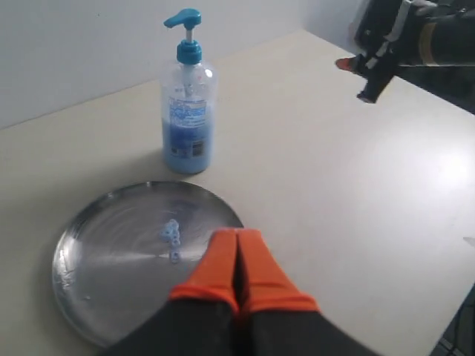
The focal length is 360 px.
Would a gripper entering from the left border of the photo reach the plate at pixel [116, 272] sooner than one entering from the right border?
yes

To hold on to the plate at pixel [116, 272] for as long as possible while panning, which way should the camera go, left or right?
left

